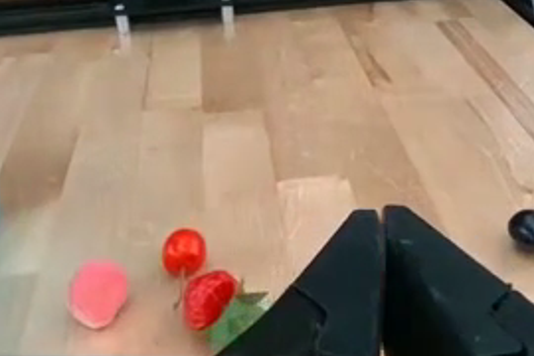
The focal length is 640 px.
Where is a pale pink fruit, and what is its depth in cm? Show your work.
Location: (99, 285)
Edge pixels: (79, 319), (115, 265)
Span in pixels = sqrt((115 - 79)^2 + (319 - 265)^2) = 65 px
Actual span ≈ 3.1 cm
Distance = focal length * actual span / span in pixels = 640 * 3.1 / 65 = 30.5 cm
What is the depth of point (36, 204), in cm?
41.3
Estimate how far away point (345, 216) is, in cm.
39.5
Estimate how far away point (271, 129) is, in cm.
48.2
